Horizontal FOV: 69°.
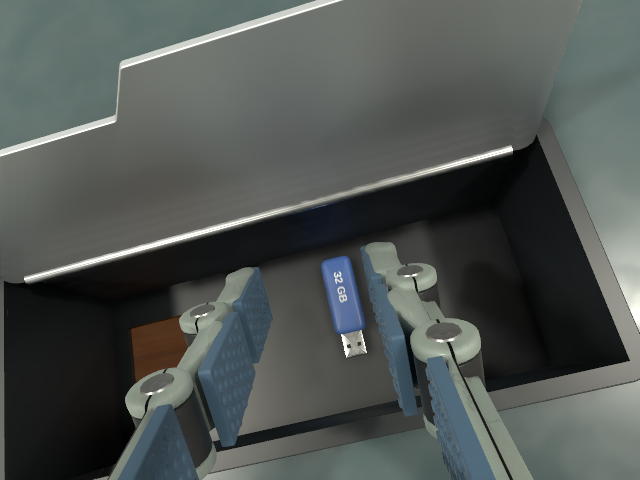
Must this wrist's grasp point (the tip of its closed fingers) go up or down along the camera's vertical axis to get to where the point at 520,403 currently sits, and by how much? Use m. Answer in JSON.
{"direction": "down", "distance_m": 0.034}

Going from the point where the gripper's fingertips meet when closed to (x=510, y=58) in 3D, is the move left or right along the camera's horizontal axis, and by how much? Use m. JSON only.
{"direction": "right", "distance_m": 0.063}

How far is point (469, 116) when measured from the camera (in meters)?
0.170

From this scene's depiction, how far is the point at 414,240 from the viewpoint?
27.6 centimetres

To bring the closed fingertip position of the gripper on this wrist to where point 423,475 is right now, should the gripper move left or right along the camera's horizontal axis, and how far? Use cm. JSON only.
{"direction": "right", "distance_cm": 3.9}

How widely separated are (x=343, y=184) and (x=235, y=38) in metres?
0.083

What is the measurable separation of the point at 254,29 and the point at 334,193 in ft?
0.285

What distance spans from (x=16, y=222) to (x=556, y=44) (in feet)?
0.656

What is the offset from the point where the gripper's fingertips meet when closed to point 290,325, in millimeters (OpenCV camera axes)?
(-15, 27, 106)

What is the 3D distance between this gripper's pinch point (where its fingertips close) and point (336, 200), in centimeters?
5.2

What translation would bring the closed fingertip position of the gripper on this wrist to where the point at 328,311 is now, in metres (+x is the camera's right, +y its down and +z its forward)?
(0.007, 0.018, 0.105)

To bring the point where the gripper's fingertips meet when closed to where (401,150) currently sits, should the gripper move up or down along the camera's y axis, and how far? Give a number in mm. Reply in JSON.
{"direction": "up", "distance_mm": 59}

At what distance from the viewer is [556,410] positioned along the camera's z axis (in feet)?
0.540

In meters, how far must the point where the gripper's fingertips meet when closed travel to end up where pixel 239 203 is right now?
0.055

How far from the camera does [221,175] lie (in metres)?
0.174

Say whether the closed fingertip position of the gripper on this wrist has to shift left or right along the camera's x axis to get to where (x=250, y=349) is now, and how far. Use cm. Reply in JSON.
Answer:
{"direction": "left", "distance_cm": 2.2}

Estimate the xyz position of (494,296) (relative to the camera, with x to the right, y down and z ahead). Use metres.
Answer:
(0.098, 0.032, 0.260)

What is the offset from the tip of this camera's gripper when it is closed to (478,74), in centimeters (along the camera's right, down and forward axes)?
(5.4, -7.8, -1.7)

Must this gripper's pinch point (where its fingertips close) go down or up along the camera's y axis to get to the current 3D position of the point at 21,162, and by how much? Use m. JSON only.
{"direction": "up", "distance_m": 0.049}

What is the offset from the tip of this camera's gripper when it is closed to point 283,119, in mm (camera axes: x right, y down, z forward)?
(-10, -64, -15)
